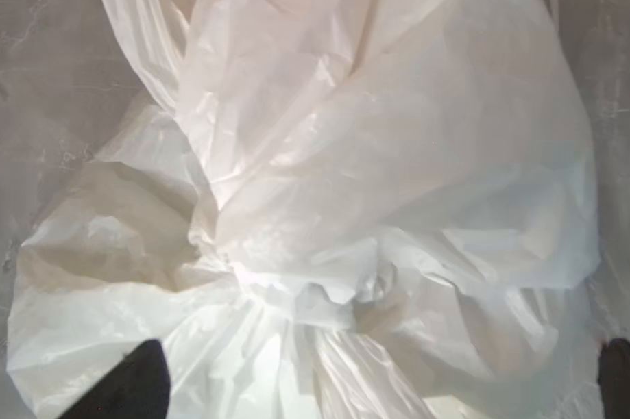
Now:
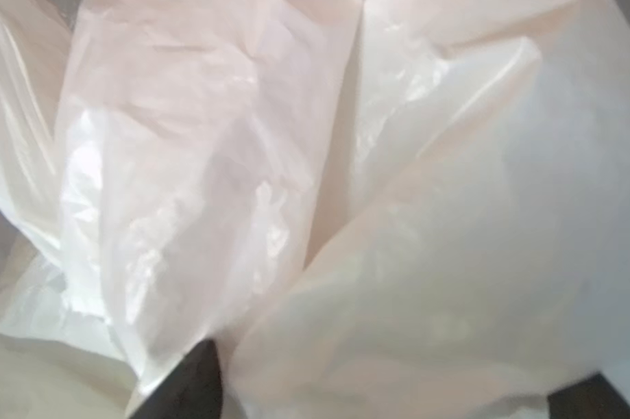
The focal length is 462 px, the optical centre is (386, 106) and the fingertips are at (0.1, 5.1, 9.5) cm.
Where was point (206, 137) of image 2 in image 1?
[307, 18]
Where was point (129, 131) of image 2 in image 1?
[263, 7]
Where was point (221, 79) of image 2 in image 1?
out of view
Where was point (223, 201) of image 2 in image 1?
[304, 56]
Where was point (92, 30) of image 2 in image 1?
out of view
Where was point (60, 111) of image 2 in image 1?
out of view
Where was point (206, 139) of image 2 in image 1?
[306, 19]
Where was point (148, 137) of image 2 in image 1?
[273, 12]
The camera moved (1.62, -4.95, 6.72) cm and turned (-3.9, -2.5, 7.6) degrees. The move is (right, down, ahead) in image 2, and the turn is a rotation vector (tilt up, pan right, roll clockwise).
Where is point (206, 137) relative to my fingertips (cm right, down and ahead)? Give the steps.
Same point in image 1: (307, 18)
Lens distortion: small, but non-square pixels can throw off triangulation
Depth ≈ 8.6 cm
Right of the camera = (x − centre x) × depth / focal length = (206 − 386) × 8.6 / 462 = -3.4 cm
Down from the camera = (y − centre y) × depth / focal length = (137 − 106) × 8.6 / 462 = 0.6 cm
Offset = (right, down, depth) − fingertips = (-3.4, 0.6, 8.6) − (0.1, 5.1, 9.5) = (-3.5, -4.5, -0.9) cm
Between the fingers? no
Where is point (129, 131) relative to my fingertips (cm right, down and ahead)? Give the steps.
Same point in image 1: (263, 7)
Lens distortion: small, but non-square pixels can throw off triangulation
Depth ≈ 9.0 cm
Right of the camera = (x − centre x) × depth / focal length = (129 − 386) × 9.0 / 462 = -5.0 cm
Down from the camera = (y − centre y) × depth / focal length = (131 − 106) × 9.0 / 462 = 0.5 cm
Offset = (right, down, depth) − fingertips = (-5.0, 0.5, 9.0) − (0.1, 5.1, 9.5) = (-5.1, -4.6, -0.5) cm
Between the fingers? no
